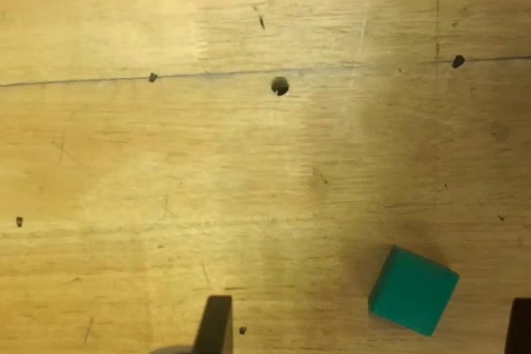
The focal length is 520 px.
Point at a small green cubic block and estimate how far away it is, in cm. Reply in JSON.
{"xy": [412, 290], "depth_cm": 25.0}
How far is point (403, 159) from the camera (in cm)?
26.8
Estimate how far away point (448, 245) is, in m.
0.270
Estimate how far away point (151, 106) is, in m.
0.282
